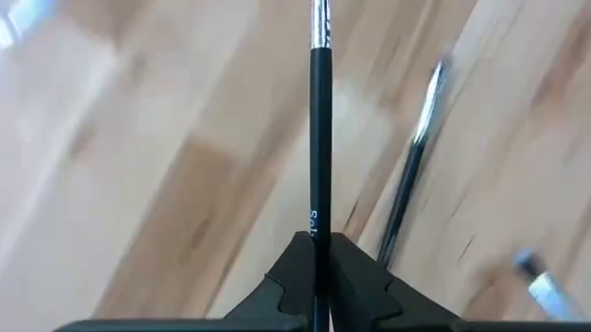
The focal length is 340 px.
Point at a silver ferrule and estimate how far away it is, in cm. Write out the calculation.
Position in the image: (425, 120)
Opposite edges: (418, 142), (444, 61)
Apparent size = sqrt((444 - 418)**2 + (142 - 61)**2) = 85 px
Real size ~ 4.0 cm
Depth = focal length * real size / apparent size = 340 * 4.0 / 85 = 16.0 cm
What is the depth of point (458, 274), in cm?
15.1
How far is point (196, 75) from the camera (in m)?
0.150
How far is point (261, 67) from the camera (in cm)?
15.1
